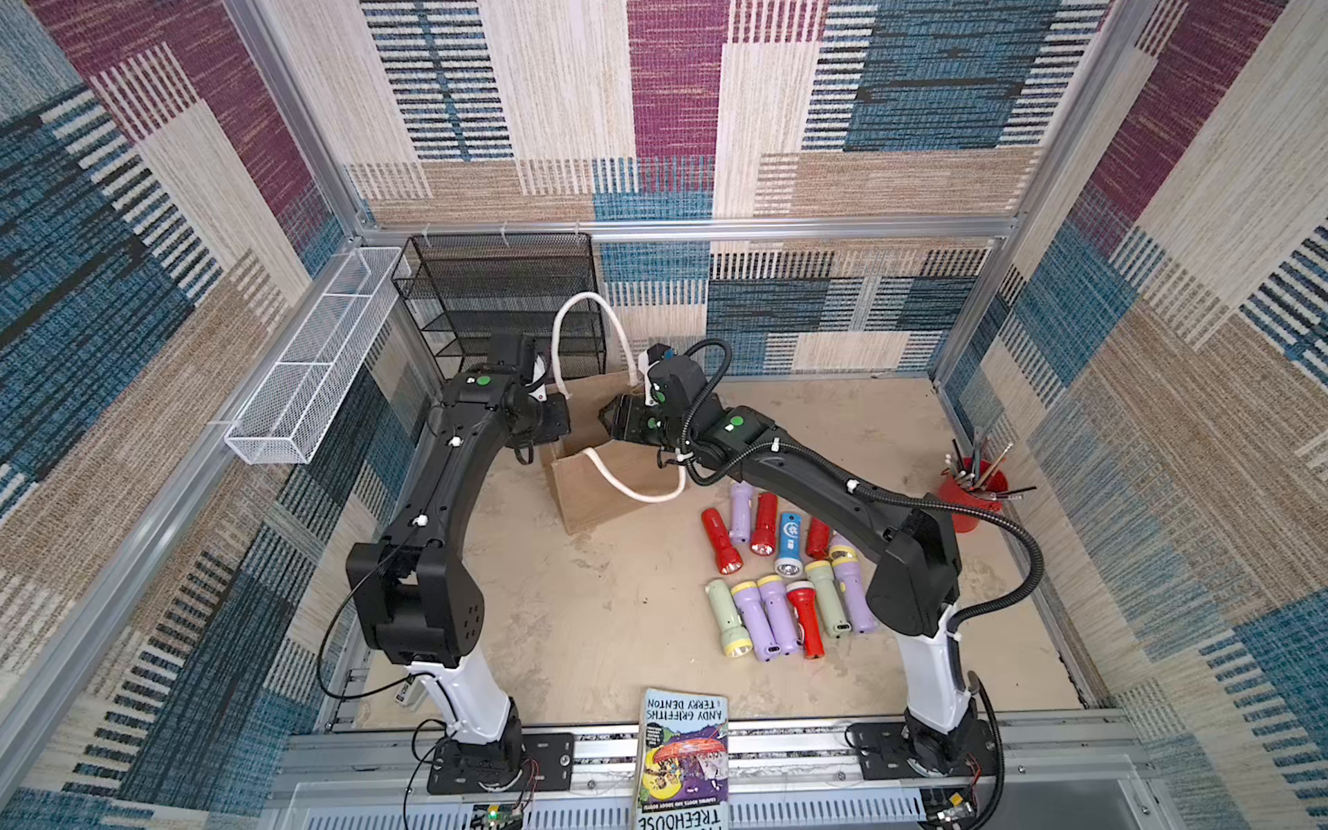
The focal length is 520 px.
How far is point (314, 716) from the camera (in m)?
0.832
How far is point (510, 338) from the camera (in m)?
0.673
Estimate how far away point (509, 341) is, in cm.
67.3
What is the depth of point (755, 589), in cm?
87.9
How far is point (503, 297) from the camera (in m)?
1.093
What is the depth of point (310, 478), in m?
0.830
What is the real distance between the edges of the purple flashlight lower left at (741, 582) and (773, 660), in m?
0.128
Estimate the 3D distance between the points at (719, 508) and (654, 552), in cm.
15.3
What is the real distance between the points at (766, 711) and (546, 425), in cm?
54.3
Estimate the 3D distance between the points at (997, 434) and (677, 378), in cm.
79.7
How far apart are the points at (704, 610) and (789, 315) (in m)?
0.645
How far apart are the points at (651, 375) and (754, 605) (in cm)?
44.2
